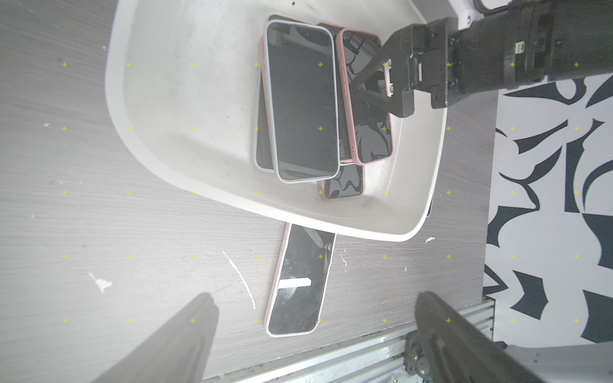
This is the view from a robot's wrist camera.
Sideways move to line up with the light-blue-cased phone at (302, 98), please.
Left: 0.8 cm.
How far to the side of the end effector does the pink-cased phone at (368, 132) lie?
Right: 7.2 cm.
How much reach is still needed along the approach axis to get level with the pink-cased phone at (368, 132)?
20.2 cm.
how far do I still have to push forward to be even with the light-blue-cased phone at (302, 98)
18.3 cm.
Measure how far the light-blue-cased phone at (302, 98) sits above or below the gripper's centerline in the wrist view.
Up: 6.2 cm.
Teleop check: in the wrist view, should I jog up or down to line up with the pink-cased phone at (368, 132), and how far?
Up: 2.3 cm.
